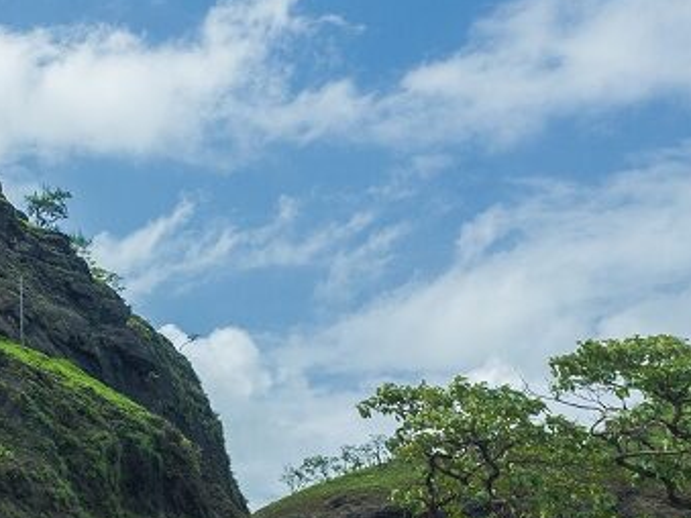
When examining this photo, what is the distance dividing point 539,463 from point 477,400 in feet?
7.75

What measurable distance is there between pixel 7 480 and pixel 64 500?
143 inches

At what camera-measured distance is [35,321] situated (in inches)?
2910

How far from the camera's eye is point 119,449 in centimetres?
5427

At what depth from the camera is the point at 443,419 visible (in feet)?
70.0

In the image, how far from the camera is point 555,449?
2066cm

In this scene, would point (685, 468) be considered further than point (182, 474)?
No

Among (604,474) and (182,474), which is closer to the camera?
(604,474)

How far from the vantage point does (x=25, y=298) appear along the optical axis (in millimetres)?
76116

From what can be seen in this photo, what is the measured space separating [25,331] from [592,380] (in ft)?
188

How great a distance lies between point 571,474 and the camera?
23.0m

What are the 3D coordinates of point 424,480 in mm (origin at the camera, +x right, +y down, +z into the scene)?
(1591, 4592, 22507)

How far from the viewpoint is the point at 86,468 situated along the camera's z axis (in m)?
50.1

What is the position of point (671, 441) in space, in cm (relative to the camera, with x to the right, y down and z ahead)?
(559, 321, 1978)

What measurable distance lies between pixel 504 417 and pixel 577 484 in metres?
1.94

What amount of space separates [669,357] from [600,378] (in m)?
1.29

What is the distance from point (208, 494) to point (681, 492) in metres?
43.6

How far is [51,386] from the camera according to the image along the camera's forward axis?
176 feet

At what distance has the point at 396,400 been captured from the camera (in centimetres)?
2261

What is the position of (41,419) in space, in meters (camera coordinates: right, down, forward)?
(-14.52, 7.70, 49.32)
